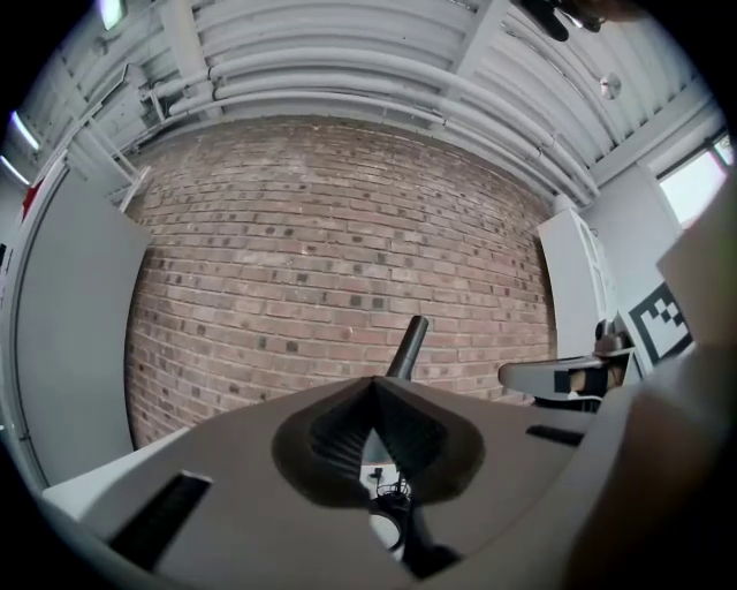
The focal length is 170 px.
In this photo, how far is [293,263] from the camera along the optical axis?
58.7 cm

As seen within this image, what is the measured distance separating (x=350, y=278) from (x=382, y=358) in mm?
300

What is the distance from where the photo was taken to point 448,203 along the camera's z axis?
78.8cm

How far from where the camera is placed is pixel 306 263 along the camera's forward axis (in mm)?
596

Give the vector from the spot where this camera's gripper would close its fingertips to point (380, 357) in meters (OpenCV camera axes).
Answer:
(0.029, 0.163, 0.453)

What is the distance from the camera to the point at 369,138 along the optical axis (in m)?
0.826

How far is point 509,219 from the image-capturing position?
0.870 m

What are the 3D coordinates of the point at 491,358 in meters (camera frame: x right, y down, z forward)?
(0.521, 0.281, 0.632)

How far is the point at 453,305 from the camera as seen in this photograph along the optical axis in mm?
655

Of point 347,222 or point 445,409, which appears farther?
point 347,222

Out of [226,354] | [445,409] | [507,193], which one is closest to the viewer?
[445,409]

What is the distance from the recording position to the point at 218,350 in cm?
47.0

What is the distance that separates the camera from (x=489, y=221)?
0.819 metres

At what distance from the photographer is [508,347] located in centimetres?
66.0

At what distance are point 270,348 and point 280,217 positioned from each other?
1.635 ft

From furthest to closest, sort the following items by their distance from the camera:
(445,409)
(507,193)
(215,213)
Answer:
(507,193), (215,213), (445,409)

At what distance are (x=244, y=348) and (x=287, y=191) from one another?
64.7 cm

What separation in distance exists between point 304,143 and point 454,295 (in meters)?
1.085

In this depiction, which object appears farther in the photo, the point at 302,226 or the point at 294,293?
the point at 302,226

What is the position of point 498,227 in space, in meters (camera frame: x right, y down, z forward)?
(0.730, -0.375, 0.824)

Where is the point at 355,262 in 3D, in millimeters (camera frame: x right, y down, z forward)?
(-52, -115, 627)

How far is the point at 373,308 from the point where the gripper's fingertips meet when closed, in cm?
48.9

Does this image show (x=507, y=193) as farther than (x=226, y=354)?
Yes

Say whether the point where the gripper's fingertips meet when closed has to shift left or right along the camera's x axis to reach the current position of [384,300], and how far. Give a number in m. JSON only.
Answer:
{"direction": "right", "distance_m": 0.044}

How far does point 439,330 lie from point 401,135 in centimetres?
119.8

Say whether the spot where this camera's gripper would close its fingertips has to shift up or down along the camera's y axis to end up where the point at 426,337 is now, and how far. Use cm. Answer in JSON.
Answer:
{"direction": "down", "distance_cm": 10.6}

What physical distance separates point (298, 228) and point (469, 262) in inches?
29.09
